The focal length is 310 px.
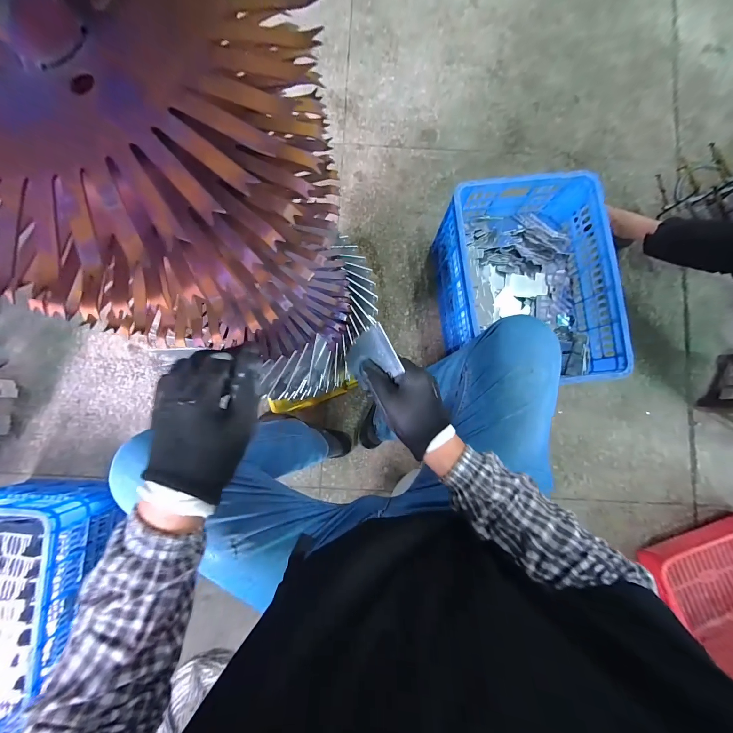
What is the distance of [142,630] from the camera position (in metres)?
0.256

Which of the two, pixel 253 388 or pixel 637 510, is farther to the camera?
pixel 637 510

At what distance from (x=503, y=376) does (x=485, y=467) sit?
19.3 centimetres

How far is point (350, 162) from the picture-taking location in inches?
36.73

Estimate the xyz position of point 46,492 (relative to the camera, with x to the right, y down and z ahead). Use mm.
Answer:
(-749, 296, 729)

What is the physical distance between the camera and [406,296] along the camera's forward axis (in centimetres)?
93.9

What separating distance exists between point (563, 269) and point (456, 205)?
0.346 meters

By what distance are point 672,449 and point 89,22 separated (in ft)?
4.249

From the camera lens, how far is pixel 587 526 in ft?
2.800

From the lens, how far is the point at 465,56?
91.4 centimetres

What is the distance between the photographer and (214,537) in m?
0.441

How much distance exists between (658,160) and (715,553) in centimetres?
111.0

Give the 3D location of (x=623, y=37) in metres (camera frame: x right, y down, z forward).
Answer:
(0.744, -0.955, 0.904)

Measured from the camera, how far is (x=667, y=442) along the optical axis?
2.891ft

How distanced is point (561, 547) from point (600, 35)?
1374 mm

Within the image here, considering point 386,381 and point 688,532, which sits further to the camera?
point 688,532

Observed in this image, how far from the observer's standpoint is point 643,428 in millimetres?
889

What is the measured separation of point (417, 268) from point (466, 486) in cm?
72.6

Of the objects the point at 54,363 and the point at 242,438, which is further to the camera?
the point at 54,363

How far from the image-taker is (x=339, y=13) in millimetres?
903

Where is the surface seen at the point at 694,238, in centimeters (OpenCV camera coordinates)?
(74.3, -29.0, 70.6)
